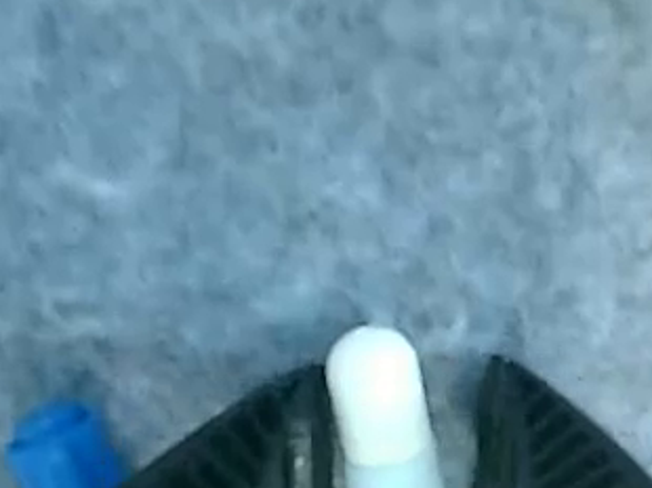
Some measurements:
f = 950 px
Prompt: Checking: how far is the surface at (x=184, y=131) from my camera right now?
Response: About 11 cm

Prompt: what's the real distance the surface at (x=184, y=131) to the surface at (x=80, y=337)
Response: About 3 cm

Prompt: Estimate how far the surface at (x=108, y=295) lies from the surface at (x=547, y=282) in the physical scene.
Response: About 5 cm

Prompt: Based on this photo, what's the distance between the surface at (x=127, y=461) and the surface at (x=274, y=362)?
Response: About 2 cm

